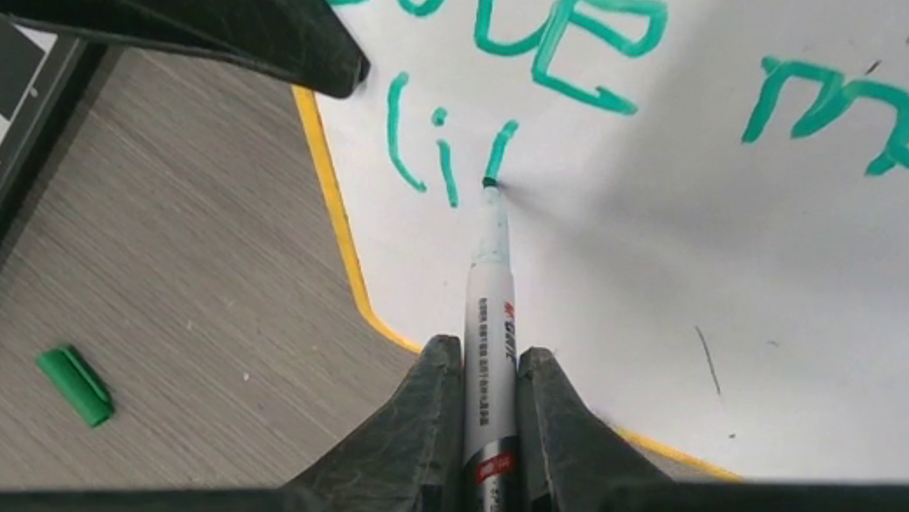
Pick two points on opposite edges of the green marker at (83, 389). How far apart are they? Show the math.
Real span ≈ 4.0 cm
Edges: (51, 350), (107, 418)
Apparent span = sqrt((107 - 51)^2 + (418 - 350)^2) = 88 px
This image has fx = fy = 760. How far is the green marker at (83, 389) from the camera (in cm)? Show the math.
Depth = focal length * real span / apparent span = 760 * 4.0 / 88 = 34.5 cm
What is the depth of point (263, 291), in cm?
32.4
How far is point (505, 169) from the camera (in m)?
0.178
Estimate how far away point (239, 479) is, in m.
0.338
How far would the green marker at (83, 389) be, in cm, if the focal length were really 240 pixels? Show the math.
Depth = focal length * real span / apparent span = 240 * 4.0 / 88 = 10.9 cm
